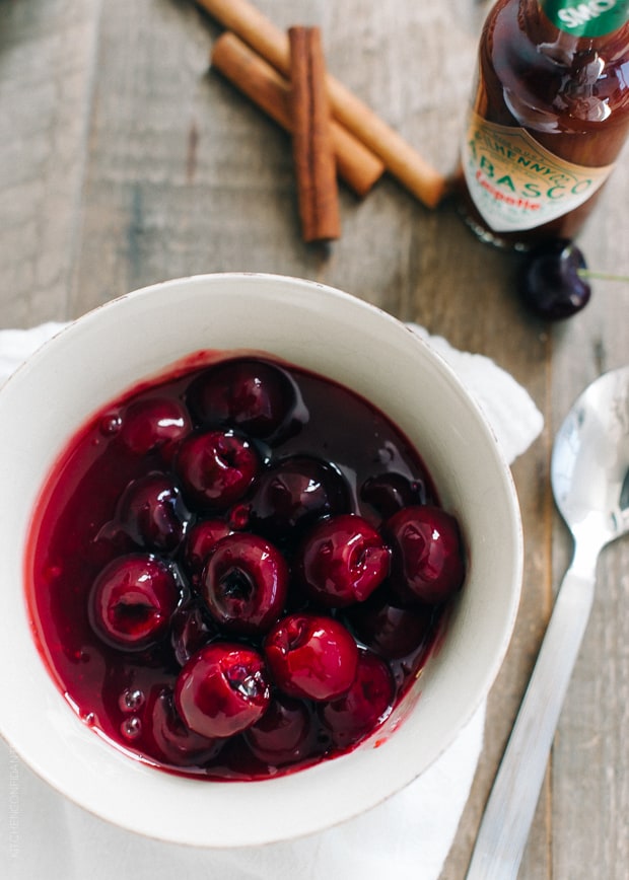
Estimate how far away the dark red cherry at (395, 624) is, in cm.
45.1
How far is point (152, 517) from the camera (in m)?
0.457
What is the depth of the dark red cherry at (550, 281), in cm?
53.3
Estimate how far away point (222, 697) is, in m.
0.430
